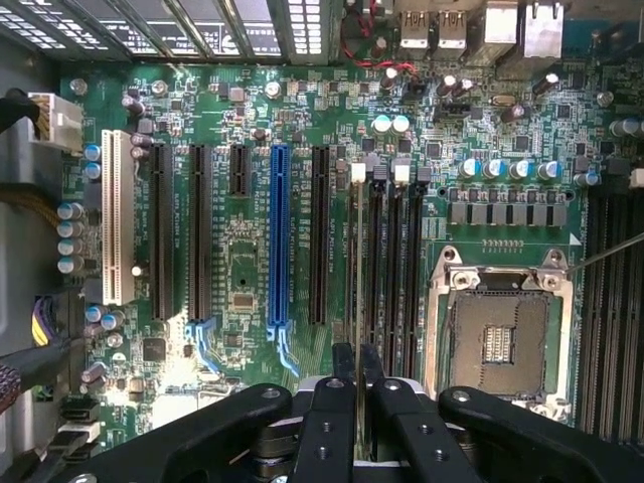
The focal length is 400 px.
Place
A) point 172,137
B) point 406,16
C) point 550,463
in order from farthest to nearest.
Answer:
point 172,137 > point 406,16 > point 550,463

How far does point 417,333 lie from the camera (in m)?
0.206

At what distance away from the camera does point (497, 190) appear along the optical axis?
202mm

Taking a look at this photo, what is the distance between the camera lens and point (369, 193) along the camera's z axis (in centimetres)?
19.9

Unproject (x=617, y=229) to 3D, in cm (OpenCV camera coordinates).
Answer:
(15.1, -0.8, 20.0)

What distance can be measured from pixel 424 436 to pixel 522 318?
0.148 meters

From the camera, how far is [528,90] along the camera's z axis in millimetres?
200

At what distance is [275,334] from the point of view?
197mm

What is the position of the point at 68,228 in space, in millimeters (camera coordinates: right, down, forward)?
(-125, -9, 195)

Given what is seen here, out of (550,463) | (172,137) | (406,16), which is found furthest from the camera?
(172,137)

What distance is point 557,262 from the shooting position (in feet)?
0.671

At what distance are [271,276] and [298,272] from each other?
0.017m

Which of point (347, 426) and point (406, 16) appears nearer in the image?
point (347, 426)

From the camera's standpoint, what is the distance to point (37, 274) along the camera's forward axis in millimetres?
195

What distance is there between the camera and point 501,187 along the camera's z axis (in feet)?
0.665

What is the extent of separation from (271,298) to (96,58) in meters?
0.149

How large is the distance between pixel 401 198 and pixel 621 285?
12.5cm

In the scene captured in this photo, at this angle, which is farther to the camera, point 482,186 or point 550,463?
point 482,186

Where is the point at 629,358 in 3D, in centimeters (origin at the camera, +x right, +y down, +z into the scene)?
(16.2, 5.9, 20.6)

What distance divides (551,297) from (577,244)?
31 millimetres

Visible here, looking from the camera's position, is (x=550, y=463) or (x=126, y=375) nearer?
(x=550, y=463)

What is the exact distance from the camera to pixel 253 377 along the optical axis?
0.685 feet

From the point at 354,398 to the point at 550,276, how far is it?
0.145 metres
